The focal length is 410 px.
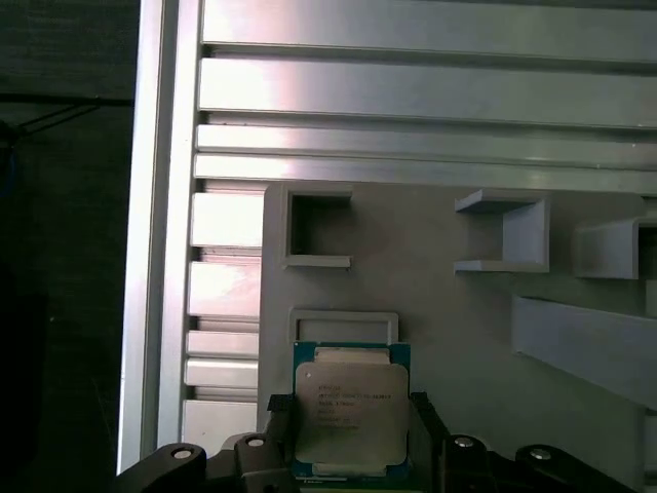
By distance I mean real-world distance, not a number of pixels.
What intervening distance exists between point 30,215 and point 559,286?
1.271 meters

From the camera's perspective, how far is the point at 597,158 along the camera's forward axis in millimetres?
237

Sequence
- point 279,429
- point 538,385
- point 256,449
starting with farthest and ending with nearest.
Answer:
point 538,385, point 279,429, point 256,449

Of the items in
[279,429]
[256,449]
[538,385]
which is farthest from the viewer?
[538,385]

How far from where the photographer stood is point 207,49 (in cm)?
24.1

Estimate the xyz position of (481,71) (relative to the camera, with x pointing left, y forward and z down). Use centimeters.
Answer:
(-9.2, 23.8, -10.6)

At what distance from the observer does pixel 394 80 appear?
23.8cm

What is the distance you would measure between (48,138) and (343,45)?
3.798 feet

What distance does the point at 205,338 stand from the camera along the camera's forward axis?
0.235 m

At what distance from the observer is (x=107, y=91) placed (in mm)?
1102

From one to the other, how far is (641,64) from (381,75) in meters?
0.155

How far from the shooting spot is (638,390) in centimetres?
13.8

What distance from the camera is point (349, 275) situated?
228 mm

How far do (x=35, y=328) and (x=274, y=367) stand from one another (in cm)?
112.3

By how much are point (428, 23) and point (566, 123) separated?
0.100 metres

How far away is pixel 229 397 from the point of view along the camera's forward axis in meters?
0.234

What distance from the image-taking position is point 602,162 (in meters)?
0.237

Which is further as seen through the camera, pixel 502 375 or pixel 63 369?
pixel 63 369

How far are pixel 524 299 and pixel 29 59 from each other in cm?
139.9

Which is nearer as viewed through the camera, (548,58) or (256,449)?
(256,449)

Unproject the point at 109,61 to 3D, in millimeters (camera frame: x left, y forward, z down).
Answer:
(595, 1105, -520)

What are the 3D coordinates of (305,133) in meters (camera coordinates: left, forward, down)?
(0.012, 0.238, -0.069)
